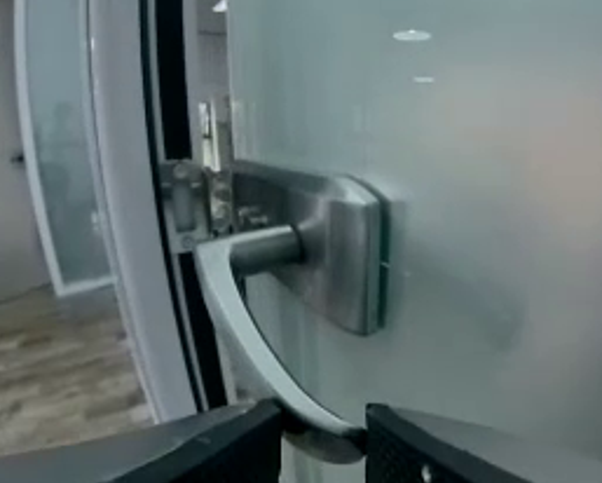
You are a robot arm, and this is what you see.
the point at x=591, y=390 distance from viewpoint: 9cm
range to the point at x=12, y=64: 173cm
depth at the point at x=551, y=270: 10cm
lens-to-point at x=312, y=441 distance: 10cm
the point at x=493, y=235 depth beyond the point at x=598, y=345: 3cm
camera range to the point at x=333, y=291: 18cm
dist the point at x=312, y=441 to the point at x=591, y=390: 10cm
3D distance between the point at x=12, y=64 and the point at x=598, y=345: 278cm
